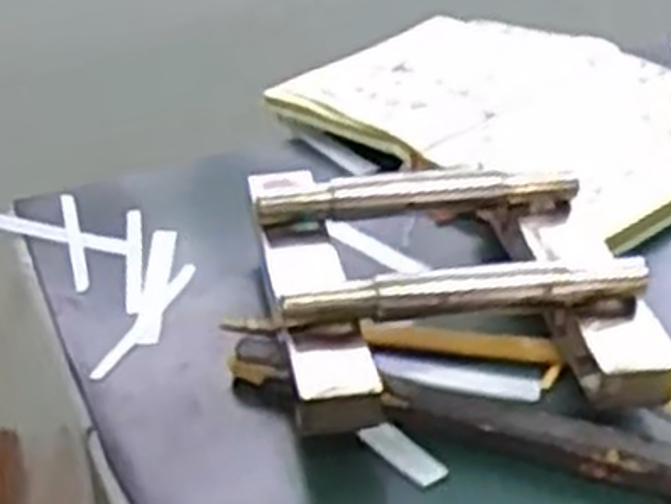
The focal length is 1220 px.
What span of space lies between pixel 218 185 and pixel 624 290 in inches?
10.21

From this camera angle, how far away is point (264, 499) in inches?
21.66

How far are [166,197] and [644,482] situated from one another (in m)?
0.337

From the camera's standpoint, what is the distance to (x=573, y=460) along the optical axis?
0.564 m

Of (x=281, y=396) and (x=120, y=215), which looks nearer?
(x=281, y=396)

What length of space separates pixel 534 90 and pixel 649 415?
1.044 ft

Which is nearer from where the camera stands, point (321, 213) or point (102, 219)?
point (321, 213)

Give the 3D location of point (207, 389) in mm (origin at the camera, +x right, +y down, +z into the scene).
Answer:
(-65, 70, 617)

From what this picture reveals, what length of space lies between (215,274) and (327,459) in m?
0.165

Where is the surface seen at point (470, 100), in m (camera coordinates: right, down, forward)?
(0.088, -0.100, 0.821)

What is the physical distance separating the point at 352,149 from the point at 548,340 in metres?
0.224

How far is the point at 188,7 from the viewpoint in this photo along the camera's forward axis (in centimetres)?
200.5

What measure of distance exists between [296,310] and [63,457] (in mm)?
565

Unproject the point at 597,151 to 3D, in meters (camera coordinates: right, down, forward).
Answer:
(0.158, -0.062, 0.768)

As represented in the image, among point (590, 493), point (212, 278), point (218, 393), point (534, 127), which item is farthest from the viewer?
point (534, 127)

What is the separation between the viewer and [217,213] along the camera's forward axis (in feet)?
2.425

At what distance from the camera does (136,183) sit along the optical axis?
76.0 cm

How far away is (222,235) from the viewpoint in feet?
2.384

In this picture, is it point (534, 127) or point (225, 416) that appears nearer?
point (225, 416)

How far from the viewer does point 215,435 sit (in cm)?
59.3

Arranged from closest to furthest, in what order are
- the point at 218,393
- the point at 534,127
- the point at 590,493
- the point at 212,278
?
the point at 590,493
the point at 218,393
the point at 212,278
the point at 534,127

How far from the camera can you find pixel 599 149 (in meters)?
0.767

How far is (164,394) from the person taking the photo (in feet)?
2.007
